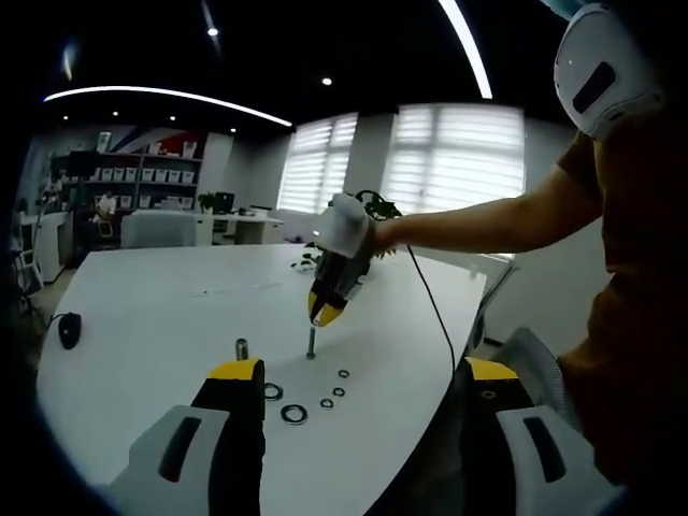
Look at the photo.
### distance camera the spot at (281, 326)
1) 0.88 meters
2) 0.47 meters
2) 0.47 meters

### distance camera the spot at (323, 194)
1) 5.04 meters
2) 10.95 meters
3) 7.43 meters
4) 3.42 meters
4) 3.42 meters

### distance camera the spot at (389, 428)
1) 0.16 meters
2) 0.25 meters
2) 0.25 meters

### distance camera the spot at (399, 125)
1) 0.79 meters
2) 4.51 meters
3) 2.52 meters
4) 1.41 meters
3) 2.52 meters

